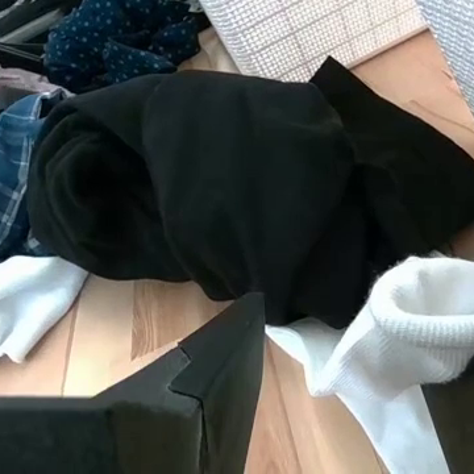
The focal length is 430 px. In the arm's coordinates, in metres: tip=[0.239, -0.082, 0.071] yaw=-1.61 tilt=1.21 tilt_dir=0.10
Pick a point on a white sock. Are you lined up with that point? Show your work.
White sock: pixel (447, 316)
Where the gripper would land if lowered vertically: (388, 428)
Error right in the picture ≈ 0.025 m
Error up in the picture ≈ -0.023 m (as if seen from straight overhead; perspective puts the point's pixel above the landing spot)
Picture right, in the arm's axes = (cos(yaw), sin(yaw)) = (cos(-1.61), sin(-1.61)) = (-0.039, -0.999)
Picture up, in the arm's axes = (-sin(yaw), cos(yaw)) = (0.999, -0.039)
Move = error right · picture right + error up · picture up = 0.025 · (-0.039, -0.999) + (-0.023) · (0.999, -0.039) = (-0.024, -0.024) m
Target = tip + move = (0.239, -0.082) + (-0.024, -0.024) = (0.215, -0.106) m
Length of the move = √((-0.024)² + (-0.024)²) = 0.034 m
Lined up (within 0.02 m)? 0.034 ≥ 0.02, so no
